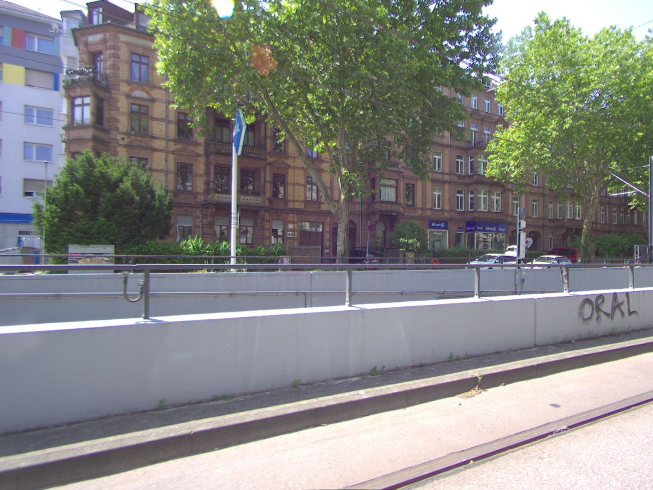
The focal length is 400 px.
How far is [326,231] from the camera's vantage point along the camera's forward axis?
115 feet

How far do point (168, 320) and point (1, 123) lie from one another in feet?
106

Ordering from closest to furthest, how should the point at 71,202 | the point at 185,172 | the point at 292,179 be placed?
the point at 71,202 → the point at 185,172 → the point at 292,179

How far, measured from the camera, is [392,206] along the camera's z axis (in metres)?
36.7

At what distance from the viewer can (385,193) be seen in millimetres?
36879

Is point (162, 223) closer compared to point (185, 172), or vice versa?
point (162, 223)

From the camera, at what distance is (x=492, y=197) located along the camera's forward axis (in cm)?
4298

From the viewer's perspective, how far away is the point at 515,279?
56.2 feet

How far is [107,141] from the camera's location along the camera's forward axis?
91.7 feet

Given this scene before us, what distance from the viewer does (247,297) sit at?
11.9 metres

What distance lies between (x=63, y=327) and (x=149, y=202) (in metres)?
15.2

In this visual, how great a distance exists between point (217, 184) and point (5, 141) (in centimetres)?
1682

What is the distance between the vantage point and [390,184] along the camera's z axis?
3715 centimetres

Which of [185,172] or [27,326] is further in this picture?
[185,172]

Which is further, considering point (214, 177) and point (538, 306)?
point (214, 177)

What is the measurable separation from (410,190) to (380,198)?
212 inches

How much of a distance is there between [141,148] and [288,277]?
21.3m

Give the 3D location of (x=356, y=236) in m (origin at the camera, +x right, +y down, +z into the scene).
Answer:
(2.76, -0.73, 36.60)

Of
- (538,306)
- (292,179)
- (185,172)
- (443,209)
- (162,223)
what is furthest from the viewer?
(443,209)

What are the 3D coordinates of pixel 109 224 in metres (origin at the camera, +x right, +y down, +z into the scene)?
(-11.53, -1.04, 22.36)

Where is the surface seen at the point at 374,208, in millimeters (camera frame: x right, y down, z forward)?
(4343, -3082, 35555)

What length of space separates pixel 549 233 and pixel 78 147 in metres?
50.0

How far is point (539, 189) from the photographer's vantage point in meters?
48.6
